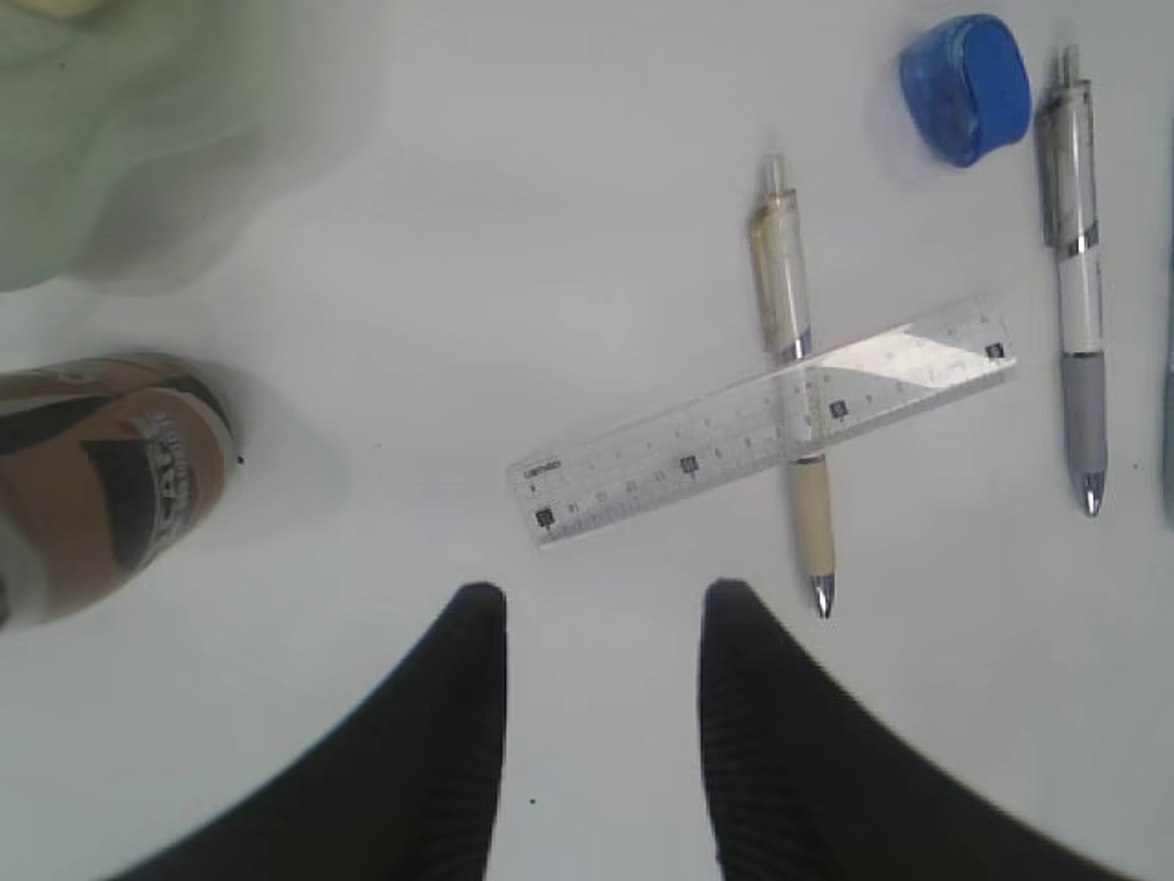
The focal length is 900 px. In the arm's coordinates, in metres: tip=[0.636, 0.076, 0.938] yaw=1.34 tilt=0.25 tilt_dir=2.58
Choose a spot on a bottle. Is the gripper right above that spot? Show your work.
Bottle: pixel (116, 445)
Where the gripper would land: (555, 436)
Gap right in the picture: about -0.101 m
Gap up in the picture: about 0.011 m
Picture right, in the arm's axes = (cos(yaw), sin(yaw)) = (cos(1.34), sin(1.34)) = (0.229, 0.973)
Picture up, in the arm's axes = (-sin(yaw), cos(yaw)) = (-0.973, 0.229)
Move = gap right * picture right + gap up * picture up = -0.101 * (0.229, 0.973) + 0.011 * (-0.973, 0.229) = (-0.034, -0.096) m
Target = tip + move = (0.636, 0.076) + (-0.034, -0.096) = (0.602, -0.020) m
Distance to move = sqrt((-0.034)^2 + (-0.096)^2) = 0.102 m
Lined up (within 0.02 m)? 0.102 >= 0.02, so no
